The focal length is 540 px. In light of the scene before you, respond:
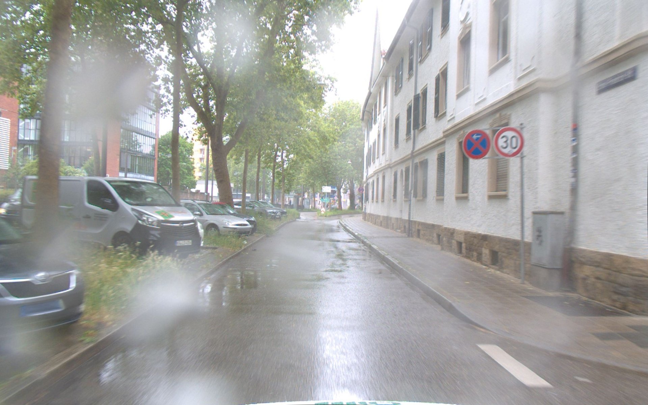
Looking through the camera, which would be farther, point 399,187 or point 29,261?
point 399,187

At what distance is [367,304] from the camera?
7944 mm

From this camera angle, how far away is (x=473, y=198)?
15.1m

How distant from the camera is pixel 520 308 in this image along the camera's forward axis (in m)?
7.40

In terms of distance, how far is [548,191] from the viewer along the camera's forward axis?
34.8 ft

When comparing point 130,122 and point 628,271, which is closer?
point 628,271

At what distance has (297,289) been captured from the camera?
928cm

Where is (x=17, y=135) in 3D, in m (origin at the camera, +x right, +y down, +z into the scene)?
(-38.77, -7.50, 67.69)

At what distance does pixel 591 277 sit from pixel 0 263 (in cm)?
842

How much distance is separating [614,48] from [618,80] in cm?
49

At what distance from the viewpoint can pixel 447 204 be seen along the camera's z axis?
17907mm

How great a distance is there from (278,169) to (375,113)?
1491 centimetres

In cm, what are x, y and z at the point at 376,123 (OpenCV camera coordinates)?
(375, -584, 4373)

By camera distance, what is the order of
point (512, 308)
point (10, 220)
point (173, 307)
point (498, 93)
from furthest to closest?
point (498, 93) → point (173, 307) → point (512, 308) → point (10, 220)

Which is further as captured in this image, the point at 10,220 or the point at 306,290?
the point at 306,290

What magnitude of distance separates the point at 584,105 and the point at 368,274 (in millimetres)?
5167

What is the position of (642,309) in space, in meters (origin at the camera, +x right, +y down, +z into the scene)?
(4.29, 1.43, 7.45)

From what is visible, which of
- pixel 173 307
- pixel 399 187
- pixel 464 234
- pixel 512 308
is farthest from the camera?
pixel 399 187

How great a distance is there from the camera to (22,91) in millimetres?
31565

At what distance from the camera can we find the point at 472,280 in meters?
10.4

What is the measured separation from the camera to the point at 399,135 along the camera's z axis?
3054 cm

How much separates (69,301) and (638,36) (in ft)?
26.8

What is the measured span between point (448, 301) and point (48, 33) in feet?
25.4
